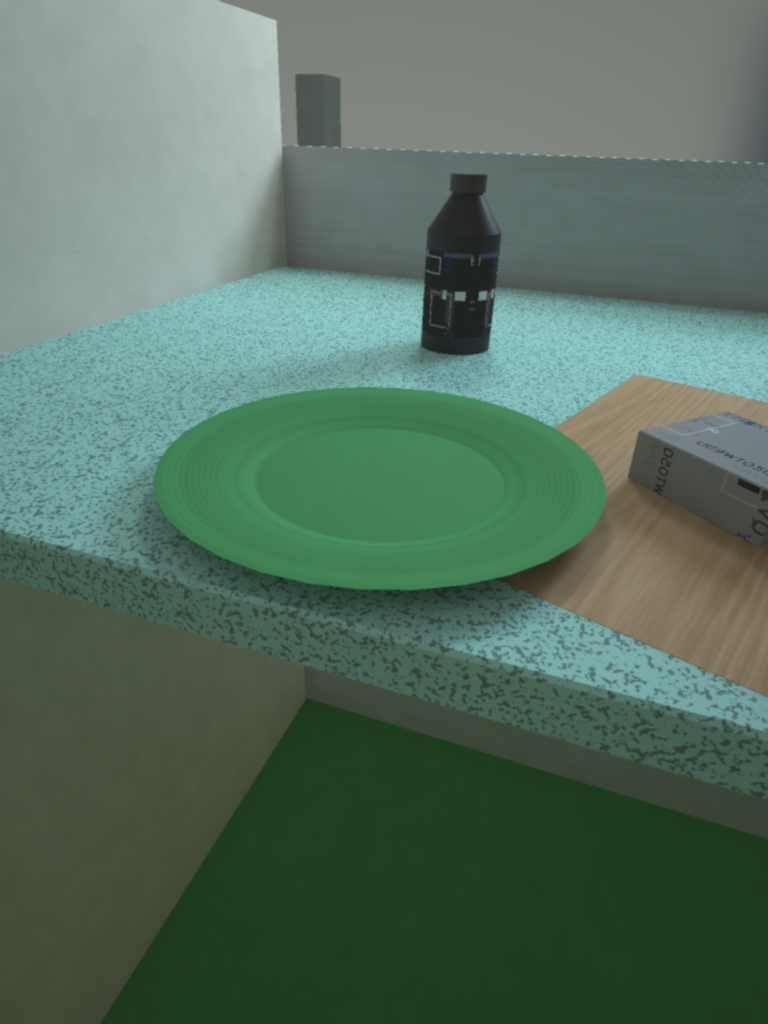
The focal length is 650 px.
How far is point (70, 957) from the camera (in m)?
0.781
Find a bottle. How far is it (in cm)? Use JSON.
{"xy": [461, 271], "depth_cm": 53.4}
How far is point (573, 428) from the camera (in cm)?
42.9
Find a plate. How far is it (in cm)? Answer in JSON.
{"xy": [379, 488], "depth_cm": 33.8}
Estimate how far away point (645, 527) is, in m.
0.319
